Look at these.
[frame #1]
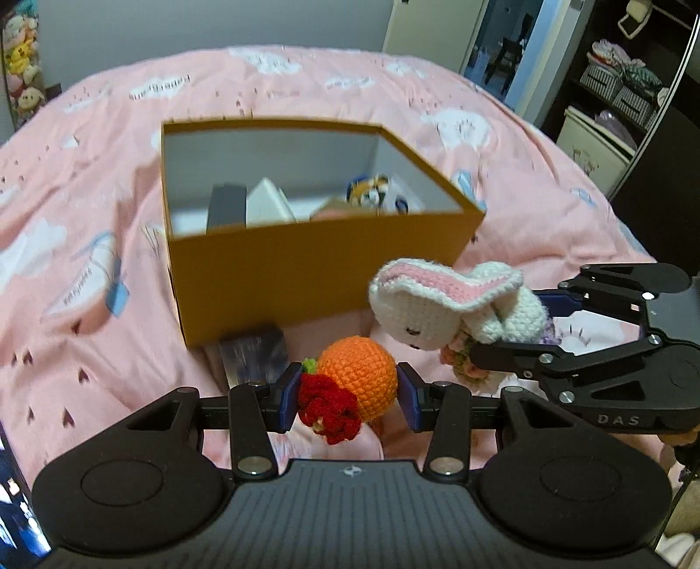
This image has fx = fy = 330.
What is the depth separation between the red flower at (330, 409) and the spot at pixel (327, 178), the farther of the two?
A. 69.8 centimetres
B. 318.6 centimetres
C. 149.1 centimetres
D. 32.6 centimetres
D. 32.6 centimetres

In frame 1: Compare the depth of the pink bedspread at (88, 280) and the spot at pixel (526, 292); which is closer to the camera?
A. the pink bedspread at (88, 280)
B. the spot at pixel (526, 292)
B. the spot at pixel (526, 292)

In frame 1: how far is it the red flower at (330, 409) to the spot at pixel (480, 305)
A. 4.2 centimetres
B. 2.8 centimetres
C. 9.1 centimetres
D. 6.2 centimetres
C. 9.1 centimetres

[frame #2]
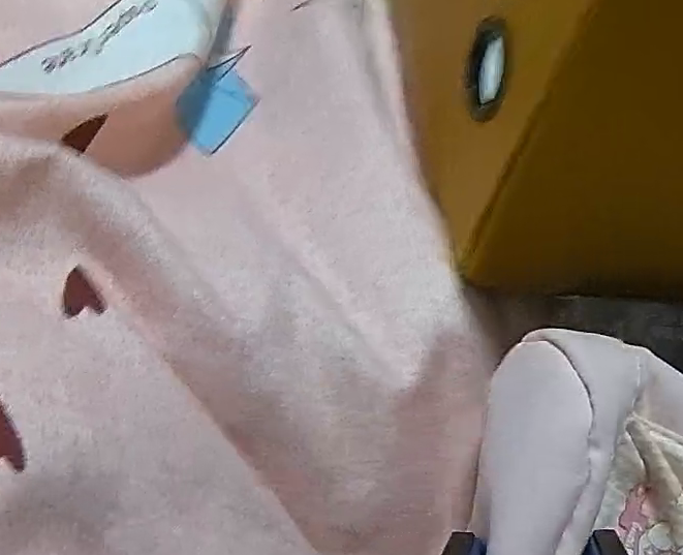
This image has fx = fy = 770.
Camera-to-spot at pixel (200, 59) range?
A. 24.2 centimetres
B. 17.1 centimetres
A. 24.2 centimetres

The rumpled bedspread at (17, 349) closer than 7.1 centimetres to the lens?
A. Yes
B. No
B. No

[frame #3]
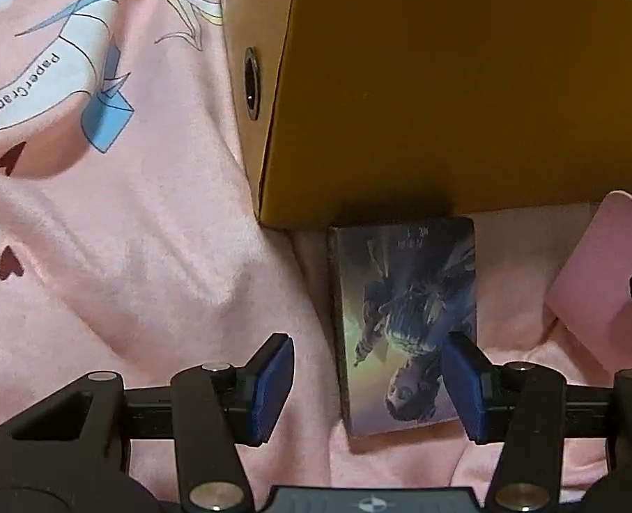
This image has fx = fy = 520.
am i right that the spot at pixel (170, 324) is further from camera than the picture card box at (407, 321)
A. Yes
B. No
B. No

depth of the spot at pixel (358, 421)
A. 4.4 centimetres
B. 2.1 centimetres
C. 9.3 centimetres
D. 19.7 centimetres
D. 19.7 centimetres

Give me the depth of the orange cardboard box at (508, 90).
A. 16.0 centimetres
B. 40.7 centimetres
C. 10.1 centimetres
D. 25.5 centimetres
A. 16.0 centimetres

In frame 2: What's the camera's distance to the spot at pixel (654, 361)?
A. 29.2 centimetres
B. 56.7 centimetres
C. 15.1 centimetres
C. 15.1 centimetres

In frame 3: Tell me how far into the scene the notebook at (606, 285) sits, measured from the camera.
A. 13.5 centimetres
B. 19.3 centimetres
B. 19.3 centimetres

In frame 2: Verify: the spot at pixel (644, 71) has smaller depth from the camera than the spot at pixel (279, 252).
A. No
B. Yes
B. Yes

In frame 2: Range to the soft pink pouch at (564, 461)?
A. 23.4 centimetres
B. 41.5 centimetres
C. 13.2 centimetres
C. 13.2 centimetres

